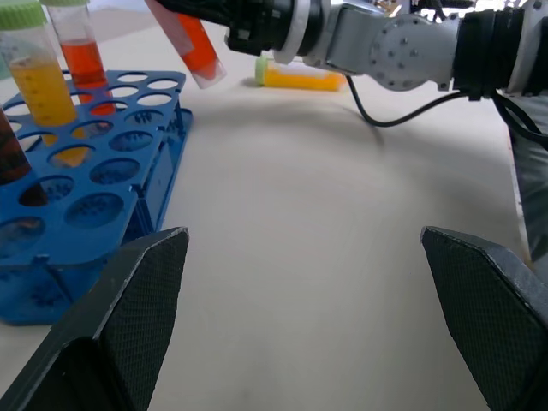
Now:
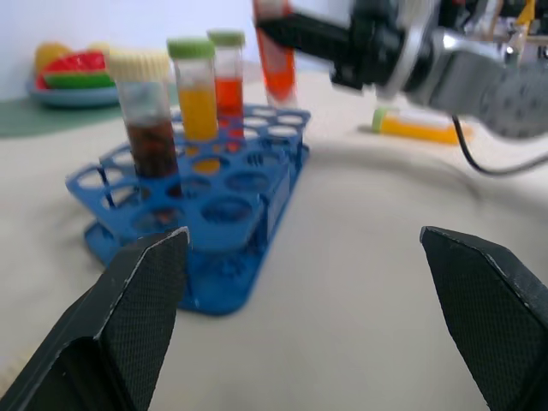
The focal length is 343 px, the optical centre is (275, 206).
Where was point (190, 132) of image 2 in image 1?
[40, 117]
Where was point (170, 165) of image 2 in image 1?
[19, 164]
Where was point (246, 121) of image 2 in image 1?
[112, 91]
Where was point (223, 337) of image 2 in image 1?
hidden
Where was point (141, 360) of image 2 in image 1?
on the gripper
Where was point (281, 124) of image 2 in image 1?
[153, 91]
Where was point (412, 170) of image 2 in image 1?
[296, 125]
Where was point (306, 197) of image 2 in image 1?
[193, 169]
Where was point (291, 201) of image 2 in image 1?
[177, 177]
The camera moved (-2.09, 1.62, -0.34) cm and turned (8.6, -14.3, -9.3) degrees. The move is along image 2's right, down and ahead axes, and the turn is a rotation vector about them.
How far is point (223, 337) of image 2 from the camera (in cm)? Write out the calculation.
Same point in image 1: hidden, so can't triangulate
Depth by eye ≈ 17.0 cm
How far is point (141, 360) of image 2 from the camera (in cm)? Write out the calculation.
Same point in image 1: it moves with the camera, so can't triangulate
Depth by eye ≈ 6.9 cm
